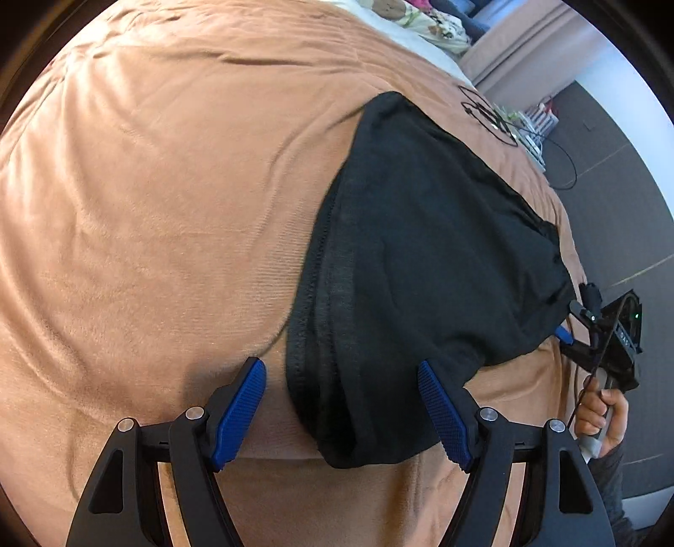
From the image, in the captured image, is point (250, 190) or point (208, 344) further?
point (250, 190)

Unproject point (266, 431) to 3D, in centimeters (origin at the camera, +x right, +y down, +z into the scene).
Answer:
(-3.2, 6.2, 9.9)

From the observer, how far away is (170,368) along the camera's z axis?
8.5 cm

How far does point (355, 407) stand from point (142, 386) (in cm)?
9.2

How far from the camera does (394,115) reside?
0.701ft

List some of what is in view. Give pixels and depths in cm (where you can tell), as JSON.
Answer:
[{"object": "cable", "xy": [576, 170]}, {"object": "tan-blanketed bed", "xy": [147, 202], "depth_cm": 9.9}, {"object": "black pants", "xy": [404, 261], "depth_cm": 15.8}]

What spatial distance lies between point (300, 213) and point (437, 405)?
119 mm

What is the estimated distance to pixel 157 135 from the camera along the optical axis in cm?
11.2

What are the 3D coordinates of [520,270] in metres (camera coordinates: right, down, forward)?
(0.168, -0.019, 0.197)

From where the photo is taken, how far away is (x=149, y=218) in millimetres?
98

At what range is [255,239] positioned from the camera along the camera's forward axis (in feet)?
0.401

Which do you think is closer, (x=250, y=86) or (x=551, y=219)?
(x=250, y=86)

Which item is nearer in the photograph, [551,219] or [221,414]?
[221,414]

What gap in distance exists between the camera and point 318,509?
9.1cm

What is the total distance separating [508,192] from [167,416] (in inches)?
14.74

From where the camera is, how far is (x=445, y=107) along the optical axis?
0.332 m

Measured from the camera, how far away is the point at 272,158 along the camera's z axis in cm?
14.5

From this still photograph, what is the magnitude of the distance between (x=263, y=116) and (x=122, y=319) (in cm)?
16.3
